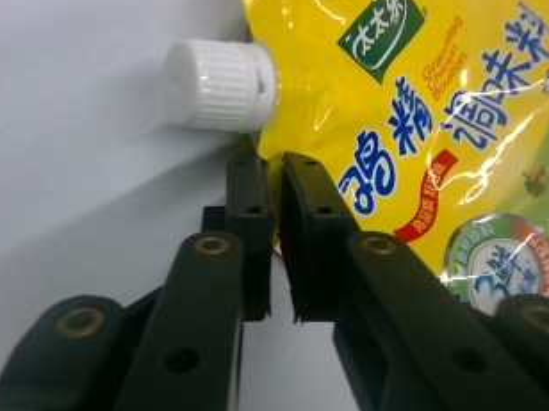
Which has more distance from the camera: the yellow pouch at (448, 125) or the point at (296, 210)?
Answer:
The yellow pouch at (448, 125) is the more distant one.
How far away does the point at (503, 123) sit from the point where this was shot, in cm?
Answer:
Around 12.2 cm.
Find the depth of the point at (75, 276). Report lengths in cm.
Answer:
8.8 cm.
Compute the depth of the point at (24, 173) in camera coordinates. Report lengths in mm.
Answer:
About 86 mm.
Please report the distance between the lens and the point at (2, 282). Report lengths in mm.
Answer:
Maybe 82 mm.
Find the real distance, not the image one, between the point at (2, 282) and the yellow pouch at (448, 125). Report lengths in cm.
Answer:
Approximately 12.4 cm.
